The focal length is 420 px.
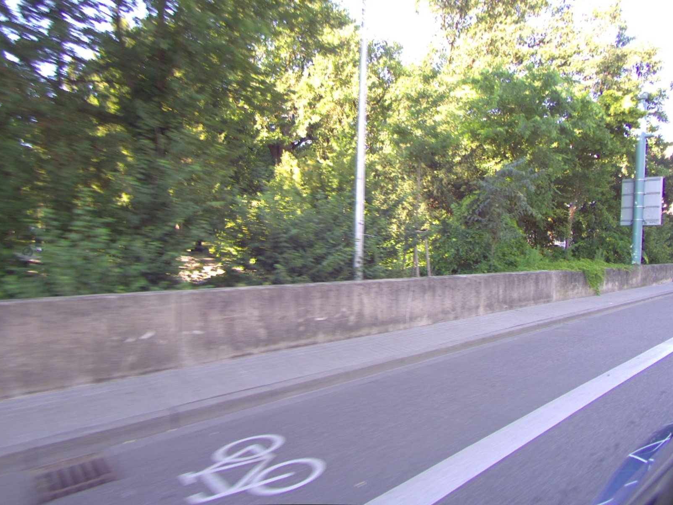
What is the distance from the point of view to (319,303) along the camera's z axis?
5.74m

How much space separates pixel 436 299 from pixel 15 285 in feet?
20.2

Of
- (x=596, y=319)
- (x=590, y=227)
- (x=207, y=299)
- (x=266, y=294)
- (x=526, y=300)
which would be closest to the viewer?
(x=207, y=299)

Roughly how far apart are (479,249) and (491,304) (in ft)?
12.5

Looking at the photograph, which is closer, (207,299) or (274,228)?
(207,299)

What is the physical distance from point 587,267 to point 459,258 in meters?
3.47

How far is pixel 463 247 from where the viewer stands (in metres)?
12.4

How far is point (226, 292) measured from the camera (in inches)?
188

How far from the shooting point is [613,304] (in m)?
10.9

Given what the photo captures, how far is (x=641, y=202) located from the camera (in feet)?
58.5

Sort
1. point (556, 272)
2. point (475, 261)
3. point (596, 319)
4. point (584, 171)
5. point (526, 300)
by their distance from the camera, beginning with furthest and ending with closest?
point (584, 171) > point (475, 261) > point (556, 272) > point (526, 300) > point (596, 319)

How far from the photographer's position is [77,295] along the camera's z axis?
3.90 m

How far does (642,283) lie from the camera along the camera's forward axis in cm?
1609

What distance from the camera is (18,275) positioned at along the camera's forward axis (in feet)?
14.3

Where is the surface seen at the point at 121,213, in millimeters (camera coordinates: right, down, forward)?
(-2614, -462, 4904)

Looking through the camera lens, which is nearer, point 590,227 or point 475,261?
point 475,261

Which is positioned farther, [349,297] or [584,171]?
[584,171]

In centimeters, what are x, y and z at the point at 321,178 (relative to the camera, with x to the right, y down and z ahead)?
(-36, -169, 992)

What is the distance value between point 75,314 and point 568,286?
37.9 feet

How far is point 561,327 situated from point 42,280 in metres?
8.23

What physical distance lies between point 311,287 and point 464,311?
12.5ft

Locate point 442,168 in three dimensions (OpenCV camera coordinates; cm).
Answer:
(346, -265, 1401)

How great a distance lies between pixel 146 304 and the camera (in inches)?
164
